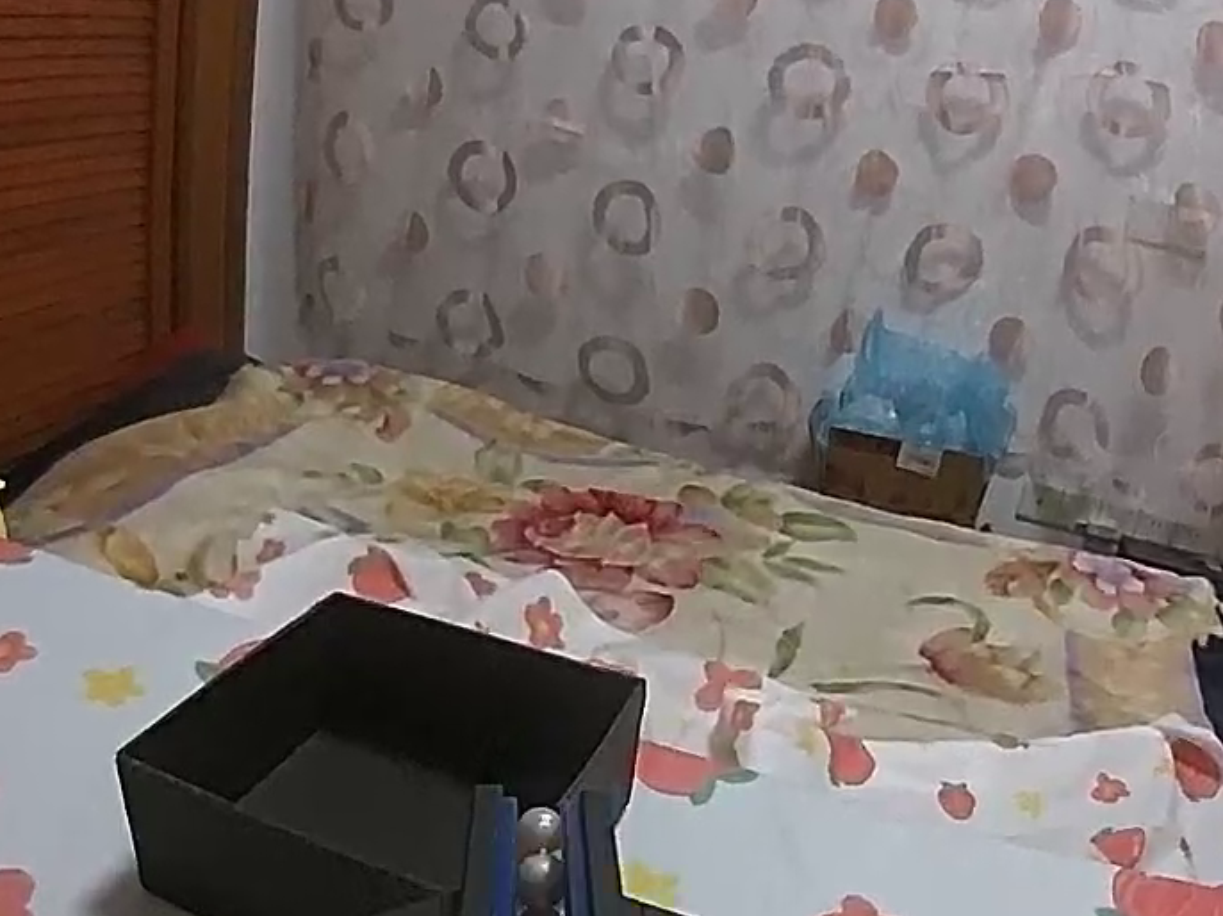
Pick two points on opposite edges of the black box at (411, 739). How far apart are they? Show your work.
True size: about 16.3 cm
Endpoints: (149, 892), (555, 656)
Size in the image = sqrt((555 - 149)^2 + (892 - 656)^2) = 470 px
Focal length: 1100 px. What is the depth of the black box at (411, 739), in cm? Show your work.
Distance = focal length * true size / size in the image = 1100 * 16.3 / 470 = 38.1 cm
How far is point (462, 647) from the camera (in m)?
0.400
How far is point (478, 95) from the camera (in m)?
2.151
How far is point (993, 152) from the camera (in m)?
1.851
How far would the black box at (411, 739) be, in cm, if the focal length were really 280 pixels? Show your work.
Distance = focal length * true size / size in the image = 280 * 16.3 / 470 = 9.7 cm
